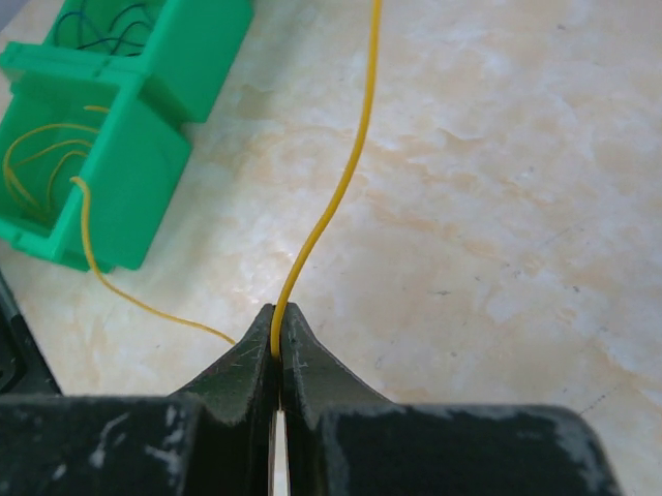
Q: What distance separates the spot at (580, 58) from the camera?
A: 10.7 in
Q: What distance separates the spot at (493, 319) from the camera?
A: 9.6 in
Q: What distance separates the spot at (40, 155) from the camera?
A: 13.8 in
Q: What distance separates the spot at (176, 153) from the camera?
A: 12.3 in
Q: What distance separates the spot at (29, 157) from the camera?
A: 13.4 in
